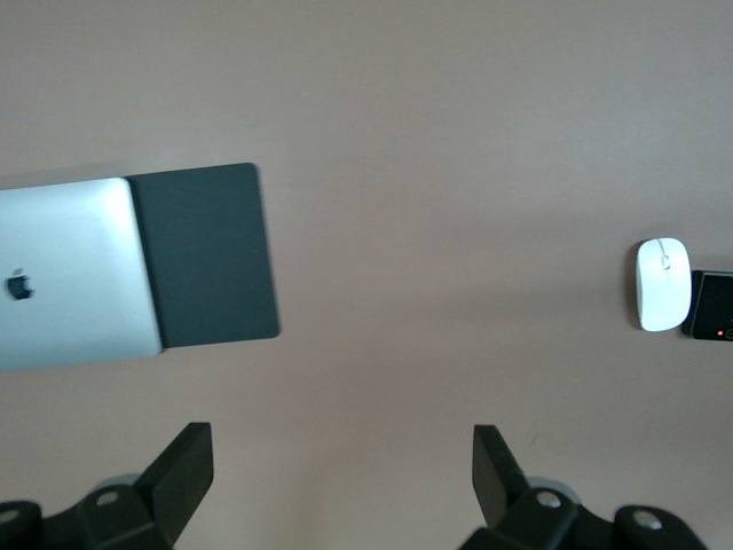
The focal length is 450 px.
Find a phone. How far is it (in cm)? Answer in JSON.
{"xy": [712, 305], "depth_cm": 52.9}
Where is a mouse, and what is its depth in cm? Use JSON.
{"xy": [661, 284], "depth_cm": 51.1}
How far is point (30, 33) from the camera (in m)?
0.48
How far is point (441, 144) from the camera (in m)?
0.50
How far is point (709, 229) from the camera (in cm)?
52.4
